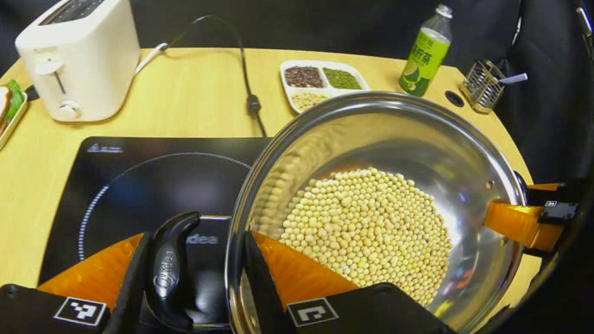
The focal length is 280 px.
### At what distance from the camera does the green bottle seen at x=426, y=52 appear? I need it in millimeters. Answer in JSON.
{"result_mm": 397}

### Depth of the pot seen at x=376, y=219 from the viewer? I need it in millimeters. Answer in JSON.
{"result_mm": 222}

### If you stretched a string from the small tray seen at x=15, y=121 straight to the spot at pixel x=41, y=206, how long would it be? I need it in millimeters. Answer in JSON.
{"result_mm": 183}

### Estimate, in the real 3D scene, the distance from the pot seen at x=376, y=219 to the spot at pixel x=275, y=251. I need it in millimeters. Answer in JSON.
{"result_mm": 124}

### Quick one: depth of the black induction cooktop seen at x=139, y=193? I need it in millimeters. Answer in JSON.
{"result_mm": 218}

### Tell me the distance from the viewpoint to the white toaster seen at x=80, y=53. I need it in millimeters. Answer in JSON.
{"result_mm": 207}

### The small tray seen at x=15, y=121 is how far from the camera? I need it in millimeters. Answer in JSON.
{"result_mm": 239}

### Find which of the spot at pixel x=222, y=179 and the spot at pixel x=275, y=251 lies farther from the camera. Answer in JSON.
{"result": "spot at pixel x=222, y=179"}

